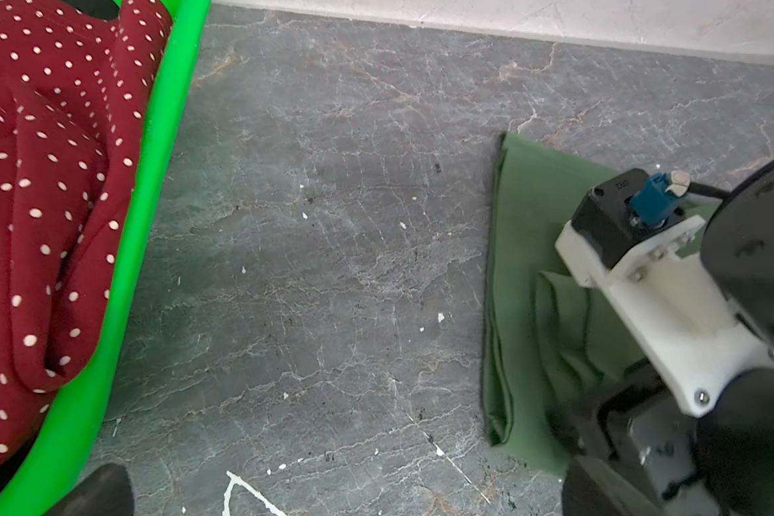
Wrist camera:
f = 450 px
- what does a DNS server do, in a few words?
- Translates domain names to IP addresses
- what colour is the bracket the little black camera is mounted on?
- The bracket is white.
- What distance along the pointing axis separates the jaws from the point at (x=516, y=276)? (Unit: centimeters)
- 21.4 centimeters.
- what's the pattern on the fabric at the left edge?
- It has small white polka dots all over it.
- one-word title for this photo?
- Laundry
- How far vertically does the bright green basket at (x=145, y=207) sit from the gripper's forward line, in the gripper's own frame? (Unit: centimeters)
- Up 1.7 centimeters.
